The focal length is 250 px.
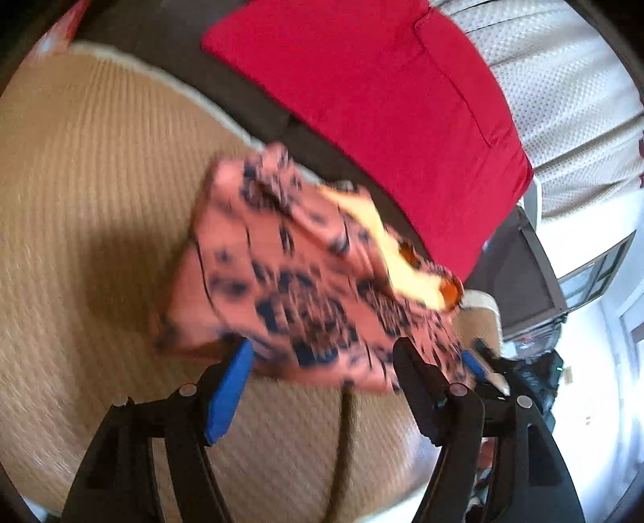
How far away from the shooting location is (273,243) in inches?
7.56

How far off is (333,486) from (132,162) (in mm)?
342

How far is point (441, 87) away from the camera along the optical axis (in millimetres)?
383

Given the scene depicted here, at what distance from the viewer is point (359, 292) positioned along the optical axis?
9.17 inches

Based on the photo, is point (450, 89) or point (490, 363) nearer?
point (490, 363)

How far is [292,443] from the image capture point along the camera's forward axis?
0.170m

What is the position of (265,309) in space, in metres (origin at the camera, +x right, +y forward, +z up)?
(-0.035, 0.154, -0.021)

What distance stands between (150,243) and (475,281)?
954mm

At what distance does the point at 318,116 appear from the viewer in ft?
1.211

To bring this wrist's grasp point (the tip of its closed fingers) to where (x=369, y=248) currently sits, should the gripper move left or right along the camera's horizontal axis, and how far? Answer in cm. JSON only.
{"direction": "right", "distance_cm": 4.9}

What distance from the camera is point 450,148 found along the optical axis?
469mm

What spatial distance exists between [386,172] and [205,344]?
464mm

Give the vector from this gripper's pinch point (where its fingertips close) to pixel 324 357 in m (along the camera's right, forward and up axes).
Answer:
(0.003, 0.030, -0.019)

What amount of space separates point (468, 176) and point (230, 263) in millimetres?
633

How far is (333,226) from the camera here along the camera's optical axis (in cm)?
23.1

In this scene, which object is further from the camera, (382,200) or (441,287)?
(382,200)

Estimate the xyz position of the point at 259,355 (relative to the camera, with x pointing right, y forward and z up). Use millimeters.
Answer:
(-36, 139, -47)

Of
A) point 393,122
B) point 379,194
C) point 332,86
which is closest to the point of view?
point 332,86

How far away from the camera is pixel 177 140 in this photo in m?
0.187

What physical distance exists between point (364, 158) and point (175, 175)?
0.361m

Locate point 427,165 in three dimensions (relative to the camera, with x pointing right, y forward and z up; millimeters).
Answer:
(238, 475, 247)

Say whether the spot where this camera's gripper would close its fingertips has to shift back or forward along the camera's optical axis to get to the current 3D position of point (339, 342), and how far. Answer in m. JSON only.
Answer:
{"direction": "forward", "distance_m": 0.045}

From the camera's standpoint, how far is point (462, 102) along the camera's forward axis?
41.2 cm

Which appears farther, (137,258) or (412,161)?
(412,161)

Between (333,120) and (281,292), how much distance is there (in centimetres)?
36.1

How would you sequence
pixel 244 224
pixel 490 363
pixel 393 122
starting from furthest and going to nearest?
1. pixel 393 122
2. pixel 490 363
3. pixel 244 224

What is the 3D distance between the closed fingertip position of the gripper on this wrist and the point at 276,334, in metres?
0.033
